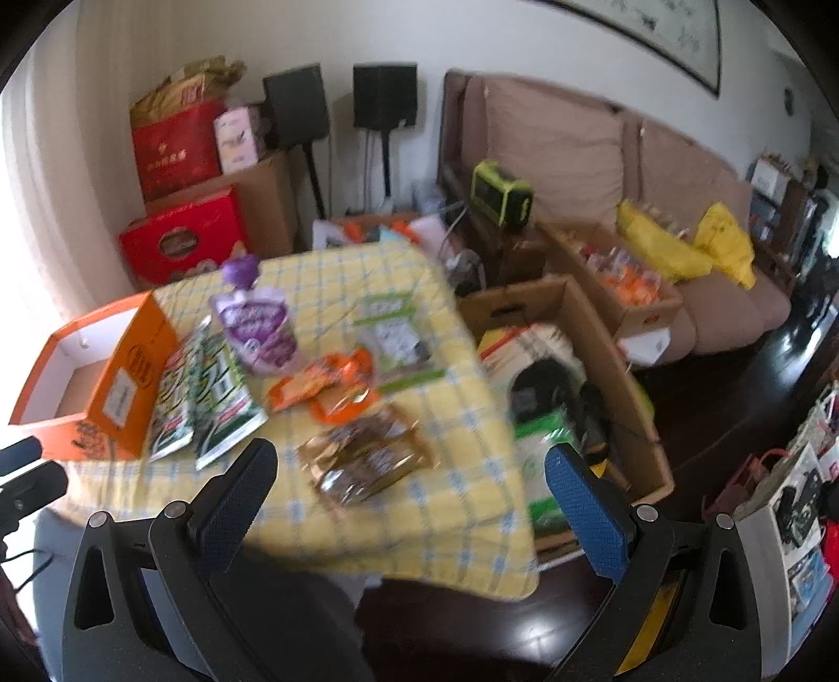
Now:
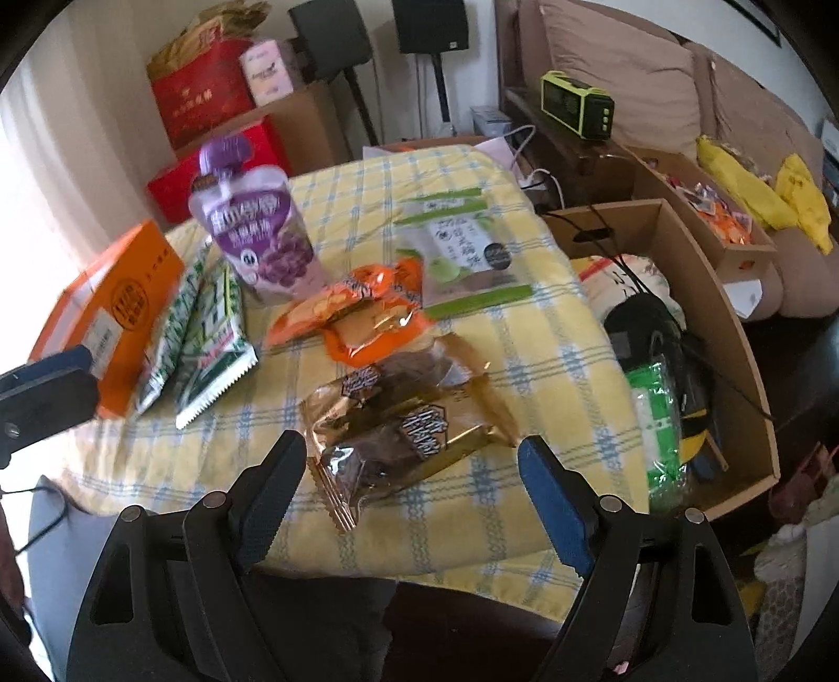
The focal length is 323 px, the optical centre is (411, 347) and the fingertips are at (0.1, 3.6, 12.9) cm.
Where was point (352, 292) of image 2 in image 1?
[328, 376]
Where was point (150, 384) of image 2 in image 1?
[174, 435]
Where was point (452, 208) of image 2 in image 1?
[393, 311]
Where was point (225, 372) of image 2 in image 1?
[240, 428]
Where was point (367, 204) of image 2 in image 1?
[328, 298]
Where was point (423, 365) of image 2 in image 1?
[378, 423]
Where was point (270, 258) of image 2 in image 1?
[268, 346]
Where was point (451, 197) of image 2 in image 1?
[392, 298]
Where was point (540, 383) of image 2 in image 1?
[449, 432]
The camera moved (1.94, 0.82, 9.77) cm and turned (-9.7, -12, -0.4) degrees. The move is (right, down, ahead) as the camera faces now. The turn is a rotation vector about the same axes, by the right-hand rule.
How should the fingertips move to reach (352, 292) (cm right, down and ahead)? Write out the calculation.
Match in image 1: (328, 376)
Lens distortion: small
With the camera's turn undone = (328, 376) rotated by (9.7, 12, 0.4) degrees = (398, 321)
Disparity in x = 398 - 352 = 46 px
Pixels from centre = 398 - 411 = -13 px
Depth = (focal length × move right - pixels from centre × move ahead) / disparity = (323 × 1.94 - (-13) × 9.77) / 46 = (626.62 - (-127.01)) / 46 = 753.63 / 46 = 16.4 cm
Right of the camera = (x - centre x) × depth / focal length = (352 - 411) × 16.4 / 323 = -3.0 cm
Down from the camera = (y - centre y) × depth / focal length = (292 - 347) × 16.4 / 323 = -2.8 cm
From the fingertips = (right, down, depth) - fingertips = (-3.0, -2.8, 16.4) - (0.1, 3.6, 12.9) = (-3.1, -6.4, 3.5) cm
Between the fingers? no
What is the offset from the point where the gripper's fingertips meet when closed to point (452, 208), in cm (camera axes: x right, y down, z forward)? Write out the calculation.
Match in image 1: (393, 311)
Lens distortion: too large to triangulate
Estimated depth ≈ 20.8 cm
Right of the camera ≈ 2.8 cm
Down from the camera ≈ -9.7 cm
From the fingertips = (right, down, depth) - fingertips = (2.8, -9.7, 20.8) - (0.1, 3.6, 12.9) = (2.7, -13.3, 7.9) cm
Between the fingers? no
